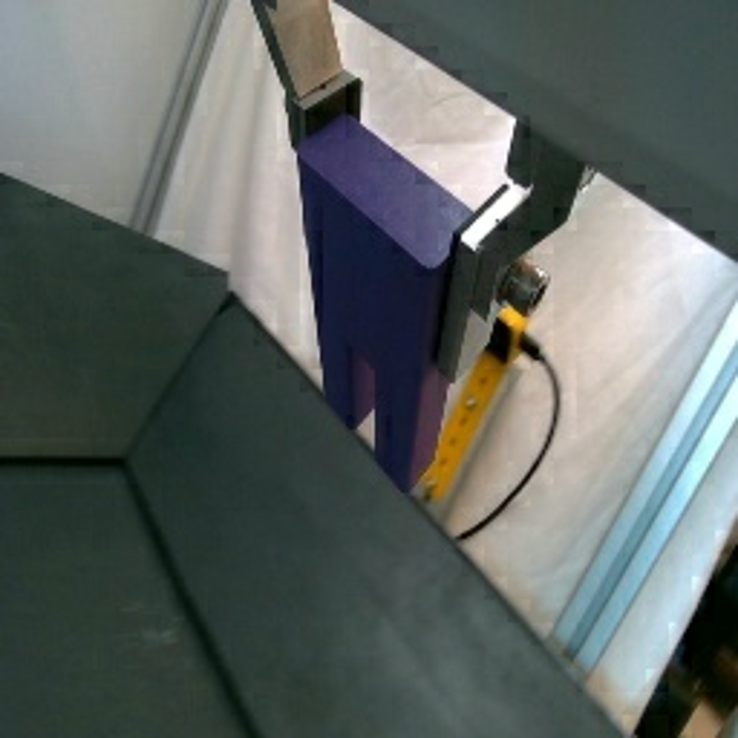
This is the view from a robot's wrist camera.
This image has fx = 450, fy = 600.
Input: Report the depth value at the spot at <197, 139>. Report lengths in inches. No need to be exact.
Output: Approximately 35 inches.
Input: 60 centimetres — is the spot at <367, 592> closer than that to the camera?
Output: yep
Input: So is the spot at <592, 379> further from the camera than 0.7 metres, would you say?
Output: nope
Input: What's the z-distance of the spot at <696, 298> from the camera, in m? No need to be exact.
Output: Looks like 0.42 metres.
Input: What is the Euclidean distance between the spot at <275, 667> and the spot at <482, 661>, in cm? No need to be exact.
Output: About 17 centimetres apart.
